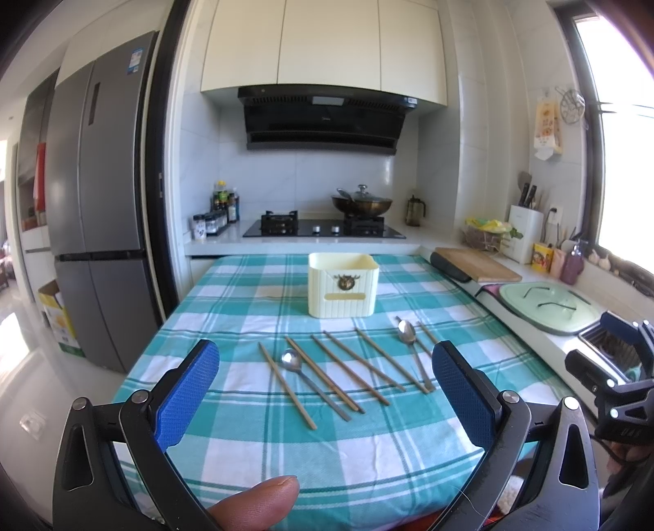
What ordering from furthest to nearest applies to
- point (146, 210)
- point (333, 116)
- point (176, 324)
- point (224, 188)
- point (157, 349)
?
point (224, 188) → point (333, 116) → point (146, 210) → point (176, 324) → point (157, 349)

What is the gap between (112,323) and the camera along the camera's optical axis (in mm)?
975

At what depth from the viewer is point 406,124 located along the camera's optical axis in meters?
1.368

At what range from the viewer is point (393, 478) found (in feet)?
0.727

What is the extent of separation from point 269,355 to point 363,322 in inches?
9.40

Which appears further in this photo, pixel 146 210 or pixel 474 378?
pixel 146 210

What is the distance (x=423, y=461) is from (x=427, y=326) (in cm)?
36.4

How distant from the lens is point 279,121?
1165 mm

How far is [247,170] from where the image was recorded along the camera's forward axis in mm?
1388

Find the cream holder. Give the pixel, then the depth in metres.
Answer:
(342,290), 0.568 metres

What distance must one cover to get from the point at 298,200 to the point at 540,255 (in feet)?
4.392

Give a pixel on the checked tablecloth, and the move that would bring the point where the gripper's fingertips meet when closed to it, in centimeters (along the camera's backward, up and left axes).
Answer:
(254, 449), offset (-13.1, -20.1, 9.3)

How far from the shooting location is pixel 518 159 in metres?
0.856

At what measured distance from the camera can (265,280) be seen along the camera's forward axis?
786 mm

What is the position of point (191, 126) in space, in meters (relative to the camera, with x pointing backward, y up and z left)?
(-0.875, 0.643, 0.592)

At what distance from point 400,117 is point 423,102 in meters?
0.172

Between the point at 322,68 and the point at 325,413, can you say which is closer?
the point at 325,413

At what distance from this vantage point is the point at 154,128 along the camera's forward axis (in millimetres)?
690

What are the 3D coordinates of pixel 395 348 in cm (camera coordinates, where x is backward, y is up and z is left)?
(-48.9, -16.0, -14.6)
